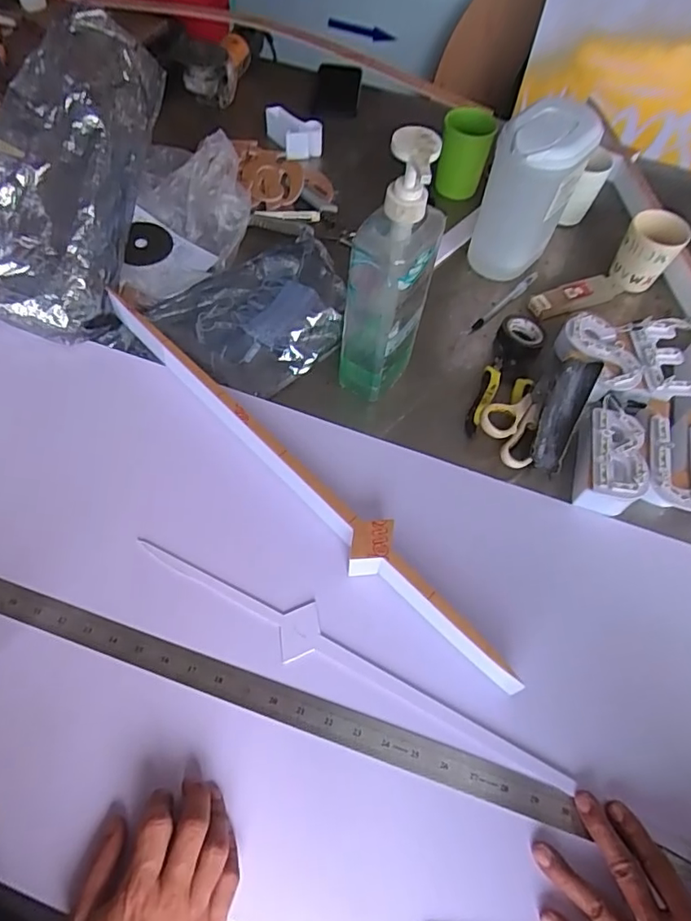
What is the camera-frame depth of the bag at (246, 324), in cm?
66.6
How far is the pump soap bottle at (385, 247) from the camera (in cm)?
54.5
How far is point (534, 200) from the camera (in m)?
0.665
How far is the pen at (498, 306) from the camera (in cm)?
74.5
